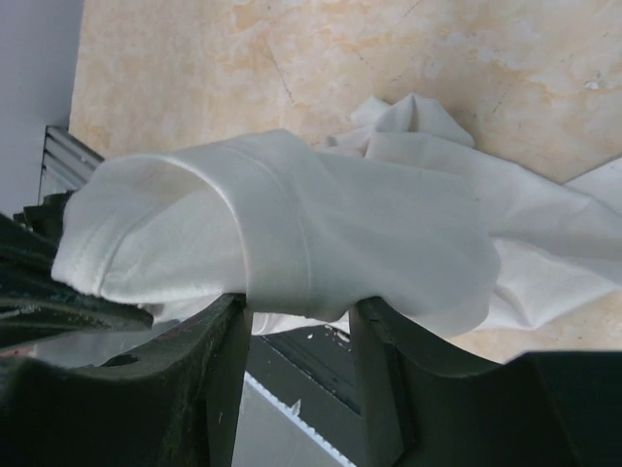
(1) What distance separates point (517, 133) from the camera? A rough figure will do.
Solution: ~28 centimetres
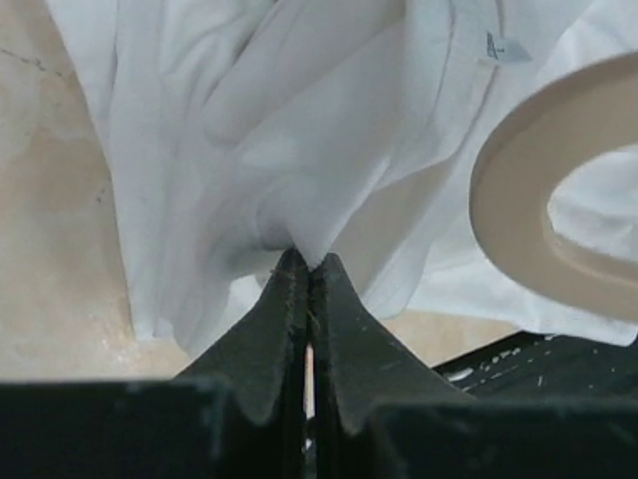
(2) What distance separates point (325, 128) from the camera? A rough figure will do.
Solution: ~16 centimetres
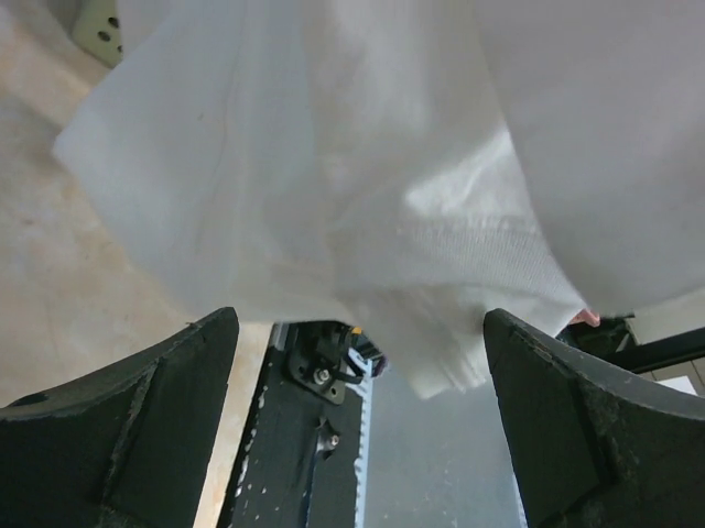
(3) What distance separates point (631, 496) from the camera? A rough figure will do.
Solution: ~7 centimetres
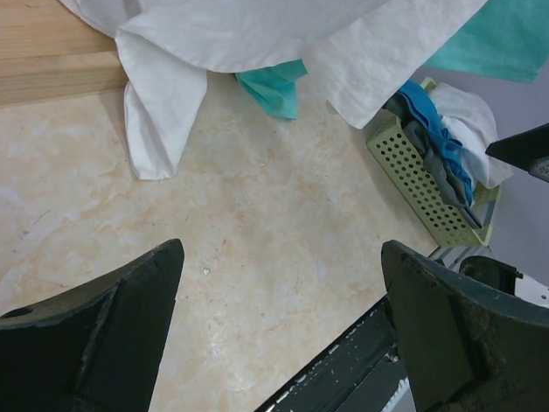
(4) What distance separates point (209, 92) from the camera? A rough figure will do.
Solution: ~47 centimetres
